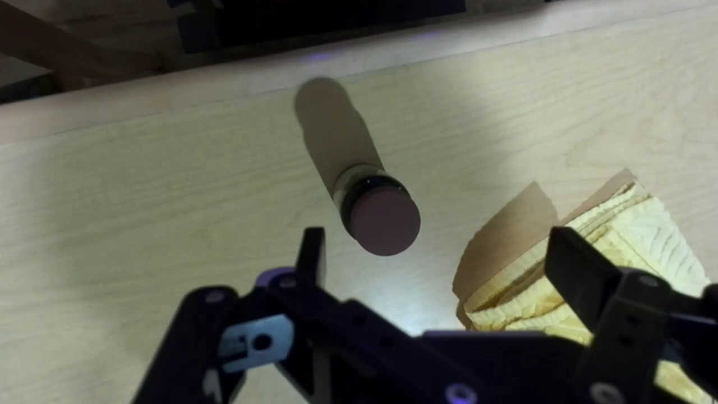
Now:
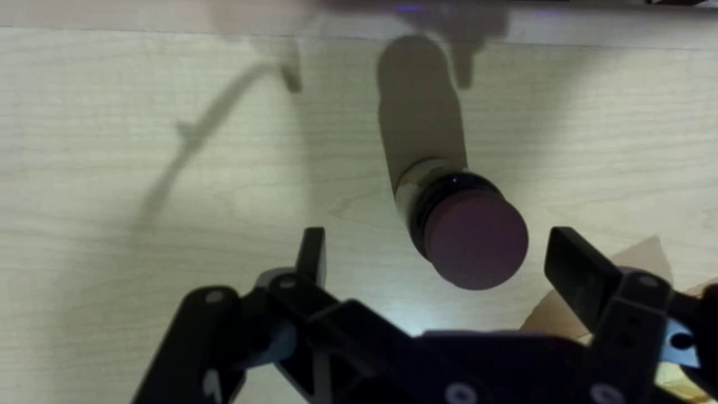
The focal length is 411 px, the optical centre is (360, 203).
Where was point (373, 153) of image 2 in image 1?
[308, 172]
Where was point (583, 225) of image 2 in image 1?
[477, 186]
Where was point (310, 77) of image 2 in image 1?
[245, 127]
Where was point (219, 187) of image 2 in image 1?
[195, 228]
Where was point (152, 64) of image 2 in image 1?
[118, 147]
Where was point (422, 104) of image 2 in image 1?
[335, 127]
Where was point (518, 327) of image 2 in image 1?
[453, 275]
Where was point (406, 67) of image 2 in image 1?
[316, 102]
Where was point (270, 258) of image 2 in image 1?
[250, 273]
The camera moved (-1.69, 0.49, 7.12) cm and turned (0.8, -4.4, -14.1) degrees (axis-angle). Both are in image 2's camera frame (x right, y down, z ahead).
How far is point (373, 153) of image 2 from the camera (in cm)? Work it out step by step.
Match in image 1: (308, 172)
Lens distortion: small
With the camera's turn undone = (308, 172) rotated by (-0.8, 4.4, 14.1) degrees = (348, 170)
Disparity in x = 348 - 373 = -25 px
Pixels from centre = 348 - 360 = -12 px
Depth = (focal length · move right - pixels from centre · move ahead) / disparity = (411 · (-1.69) - (-12) · 7.12) / (-25) = (-694.59 - (-85.44)) / (-25) = -609.15 / (-25) = 24.4 cm
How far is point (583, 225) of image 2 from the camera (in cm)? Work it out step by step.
Match in image 1: (477, 186)
Lens distortion: small
With the camera's turn undone = (477, 186) rotated by (-0.8, 4.4, 14.1) degrees = (512, 225)
Disparity in x = 512 - 583 = -71 px
Pixels from centre = 512 - 360 = 152 px
Depth = (focal length · move right - pixels from centre · move ahead) / disparity = (411 · (-1.69) - 152 · 7.12) / (-71) = (-694.59 - 1082.24) / (-71) = -1776.83 / (-71) = 25.0 cm
